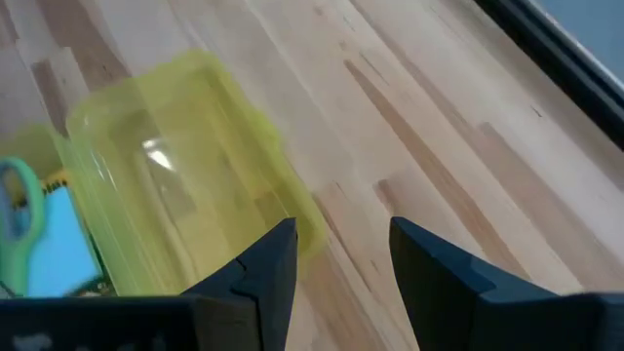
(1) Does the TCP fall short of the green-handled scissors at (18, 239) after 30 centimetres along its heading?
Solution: Nope.
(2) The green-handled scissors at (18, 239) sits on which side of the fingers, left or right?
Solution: left
